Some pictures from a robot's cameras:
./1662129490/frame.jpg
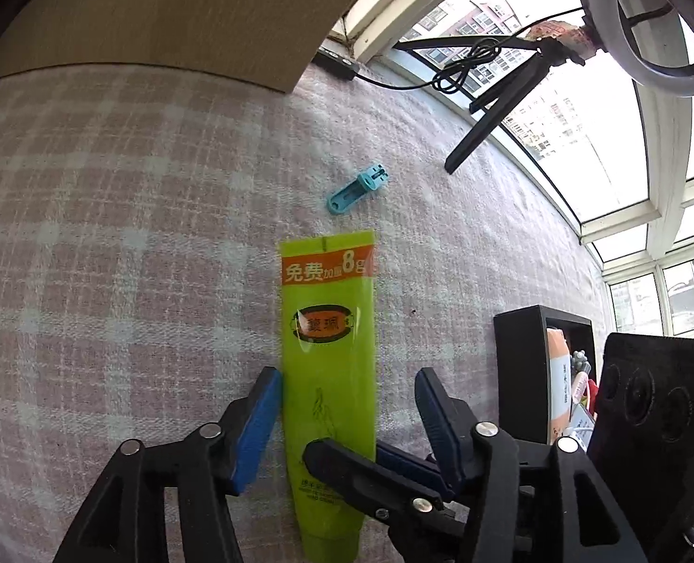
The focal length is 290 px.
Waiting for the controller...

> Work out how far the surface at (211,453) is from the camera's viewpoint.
6.3 cm
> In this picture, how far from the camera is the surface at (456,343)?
20.4 cm
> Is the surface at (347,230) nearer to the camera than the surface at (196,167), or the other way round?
the surface at (196,167)
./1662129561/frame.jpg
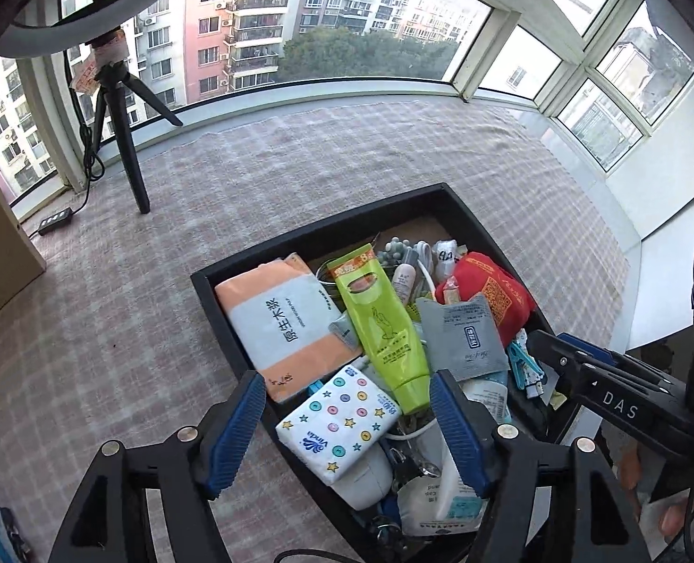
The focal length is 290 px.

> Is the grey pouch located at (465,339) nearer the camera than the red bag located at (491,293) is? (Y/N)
Y
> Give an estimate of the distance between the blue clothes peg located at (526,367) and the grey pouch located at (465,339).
11.2 cm
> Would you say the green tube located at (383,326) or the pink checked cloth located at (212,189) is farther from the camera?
the pink checked cloth
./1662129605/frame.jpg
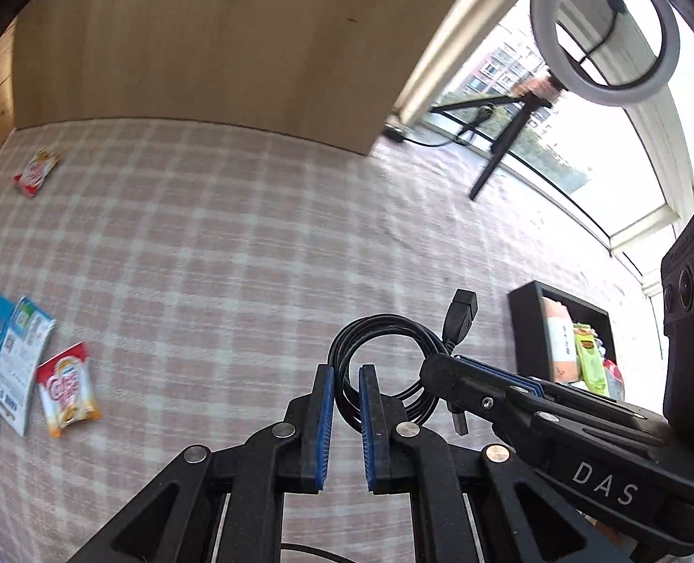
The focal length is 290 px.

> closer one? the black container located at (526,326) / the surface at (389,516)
the surface at (389,516)
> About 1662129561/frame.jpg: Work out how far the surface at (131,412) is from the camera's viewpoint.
19.2 cm
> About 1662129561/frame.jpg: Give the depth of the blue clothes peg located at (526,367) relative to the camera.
25.4 cm
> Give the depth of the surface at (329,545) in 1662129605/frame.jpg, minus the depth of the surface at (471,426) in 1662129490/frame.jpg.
7.6 cm
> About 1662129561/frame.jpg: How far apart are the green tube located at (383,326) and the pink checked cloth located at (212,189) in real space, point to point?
25.9 cm
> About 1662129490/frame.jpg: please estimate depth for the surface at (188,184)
12.2 cm
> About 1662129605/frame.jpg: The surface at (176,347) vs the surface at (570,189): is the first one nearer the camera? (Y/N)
Y
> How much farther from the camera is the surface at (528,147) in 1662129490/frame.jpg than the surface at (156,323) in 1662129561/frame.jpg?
21.4 cm
